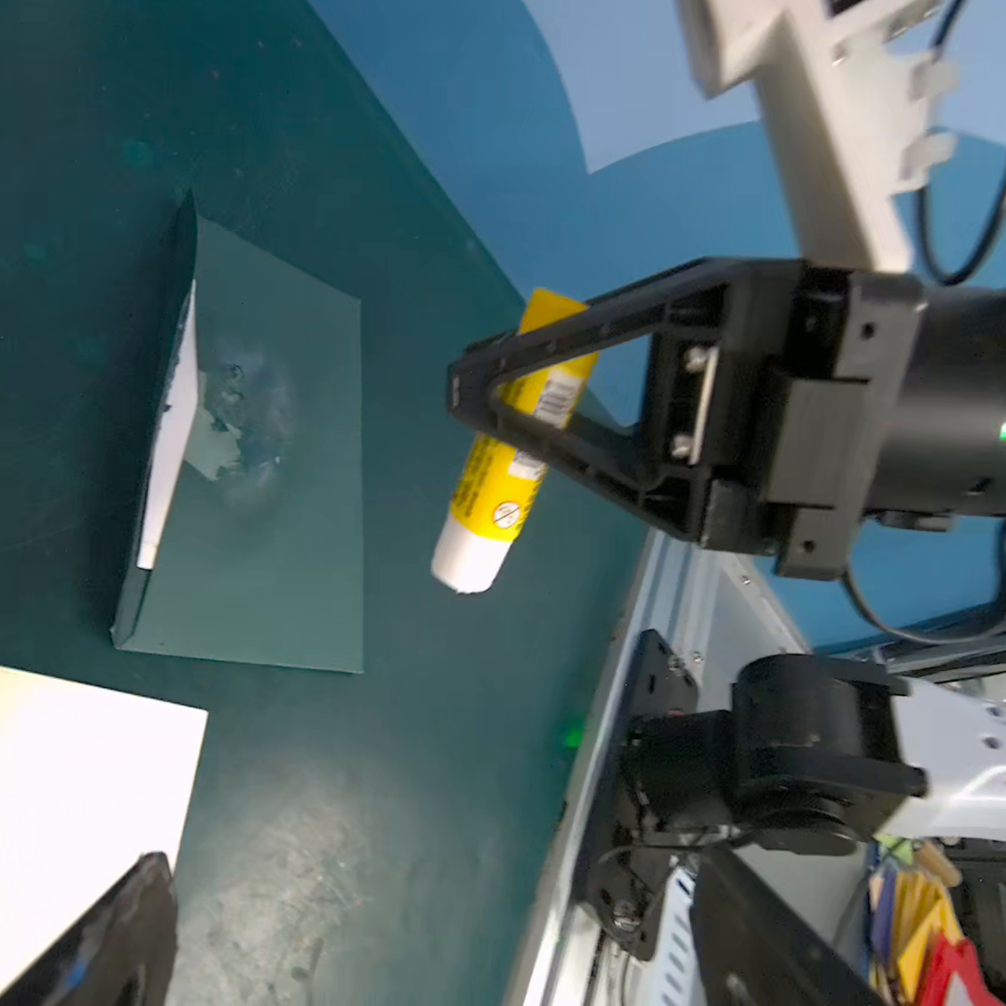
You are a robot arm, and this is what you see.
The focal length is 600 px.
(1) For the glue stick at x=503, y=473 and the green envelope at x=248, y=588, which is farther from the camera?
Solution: The green envelope.
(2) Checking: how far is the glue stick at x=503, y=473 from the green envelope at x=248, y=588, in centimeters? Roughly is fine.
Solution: Around 14 centimeters.
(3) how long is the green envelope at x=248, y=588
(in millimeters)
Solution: Around 204 millimeters.
